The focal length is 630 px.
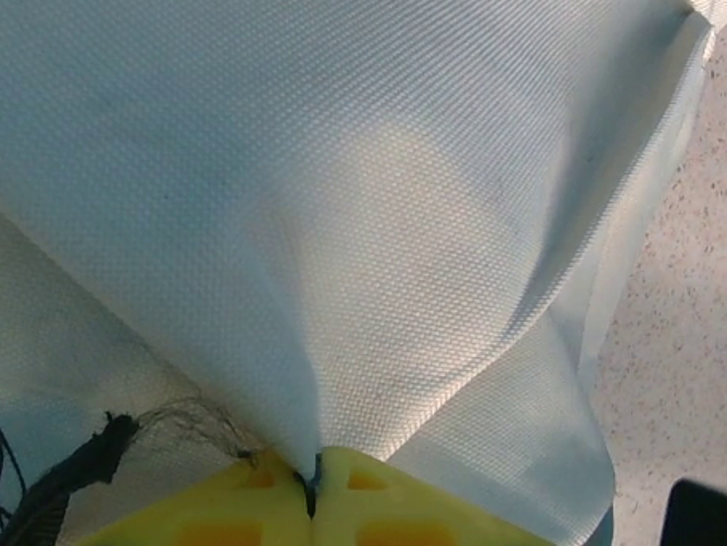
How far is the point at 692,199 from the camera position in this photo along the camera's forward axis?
0.385 meters

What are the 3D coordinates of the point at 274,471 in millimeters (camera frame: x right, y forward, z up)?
(-12, 83, -26)

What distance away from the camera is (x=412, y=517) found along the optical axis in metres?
0.073

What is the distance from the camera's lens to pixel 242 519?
0.071 metres

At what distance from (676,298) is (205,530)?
0.387m

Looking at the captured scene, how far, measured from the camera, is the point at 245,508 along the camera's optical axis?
73 mm

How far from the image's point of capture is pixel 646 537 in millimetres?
437

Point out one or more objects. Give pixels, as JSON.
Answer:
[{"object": "dark strap", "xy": [32, 527]}]

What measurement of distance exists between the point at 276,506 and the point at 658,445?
1.339ft

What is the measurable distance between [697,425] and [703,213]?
150 mm

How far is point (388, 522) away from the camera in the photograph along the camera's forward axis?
0.236 feet

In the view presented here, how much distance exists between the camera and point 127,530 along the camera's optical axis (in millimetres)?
67

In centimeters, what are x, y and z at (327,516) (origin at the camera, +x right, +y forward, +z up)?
(-0.4, 7.1, -2.8)

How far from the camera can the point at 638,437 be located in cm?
40.3
